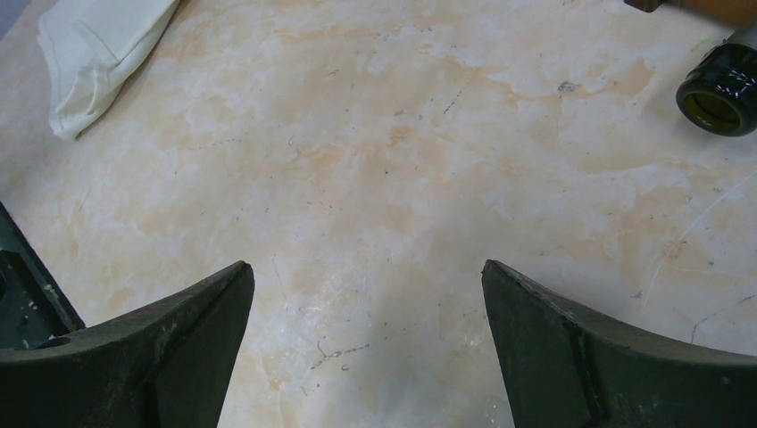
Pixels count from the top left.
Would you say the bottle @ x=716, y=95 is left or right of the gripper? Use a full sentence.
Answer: The bottle @ x=716, y=95 is positioned to the gripper's right.
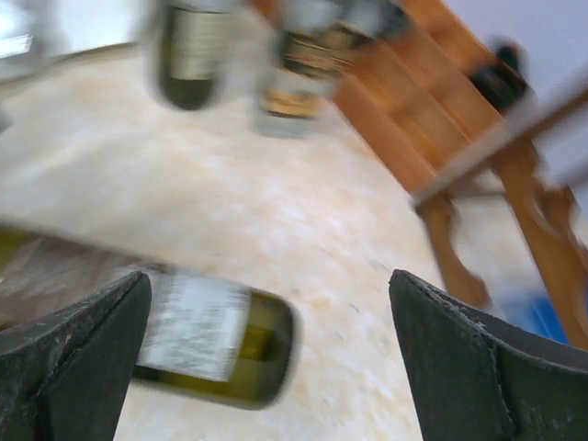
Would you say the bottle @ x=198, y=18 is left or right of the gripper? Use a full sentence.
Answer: The bottle @ x=198, y=18 is positioned to the gripper's left.
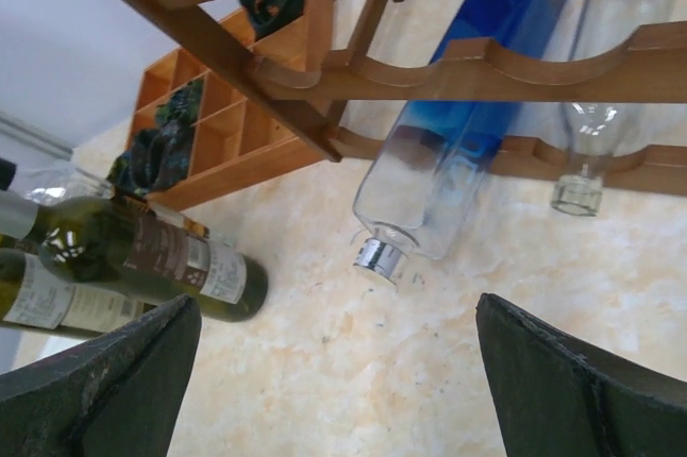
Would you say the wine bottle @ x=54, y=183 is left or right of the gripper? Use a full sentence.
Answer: The wine bottle @ x=54, y=183 is positioned to the gripper's left.
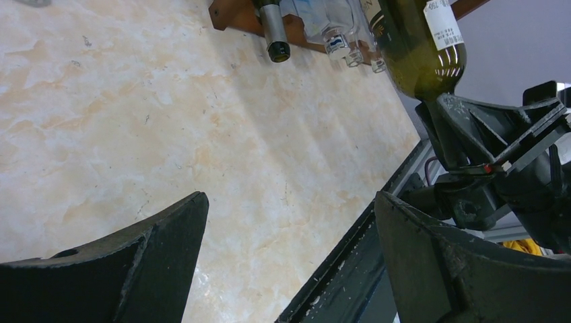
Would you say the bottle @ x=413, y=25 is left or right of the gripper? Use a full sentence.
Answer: The bottle @ x=413, y=25 is positioned to the gripper's right.
